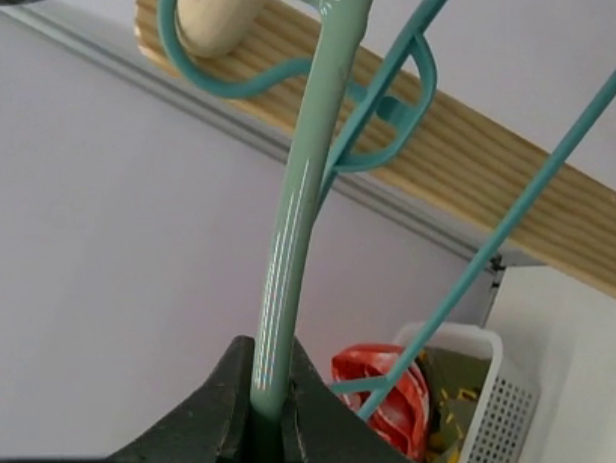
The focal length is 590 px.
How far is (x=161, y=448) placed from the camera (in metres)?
0.076

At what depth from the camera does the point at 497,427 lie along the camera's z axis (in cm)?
69.2

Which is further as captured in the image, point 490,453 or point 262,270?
point 262,270

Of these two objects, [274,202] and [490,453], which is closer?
[490,453]

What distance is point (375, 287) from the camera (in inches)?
36.99

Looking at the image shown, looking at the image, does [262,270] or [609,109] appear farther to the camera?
[262,270]

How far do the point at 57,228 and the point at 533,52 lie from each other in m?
0.605

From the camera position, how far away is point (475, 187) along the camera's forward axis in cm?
28.4

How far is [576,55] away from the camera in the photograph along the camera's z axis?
1.546ft

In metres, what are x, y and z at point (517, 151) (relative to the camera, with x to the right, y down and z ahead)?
(0.100, -0.038, 0.290)

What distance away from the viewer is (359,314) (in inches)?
36.45

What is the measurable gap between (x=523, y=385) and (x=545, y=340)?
0.302 feet

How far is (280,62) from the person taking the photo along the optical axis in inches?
9.58

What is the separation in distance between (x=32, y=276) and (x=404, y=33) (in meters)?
0.674

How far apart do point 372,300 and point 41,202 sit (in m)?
0.507

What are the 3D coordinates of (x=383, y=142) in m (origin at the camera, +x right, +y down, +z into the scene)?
(0.034, -0.040, 0.270)

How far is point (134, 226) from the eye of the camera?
2.658 ft
